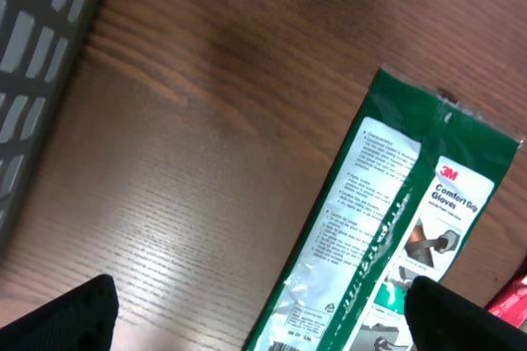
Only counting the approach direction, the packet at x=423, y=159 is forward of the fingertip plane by 16.5 centimetres.
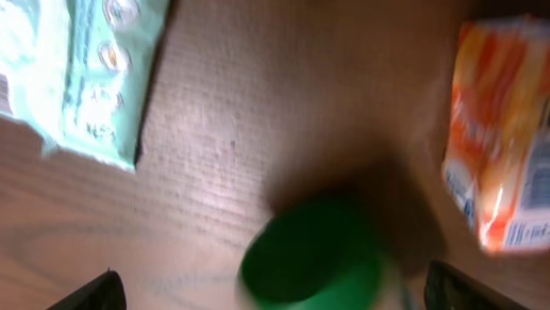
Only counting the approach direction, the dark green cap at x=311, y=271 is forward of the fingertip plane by 3.2 centimetres.
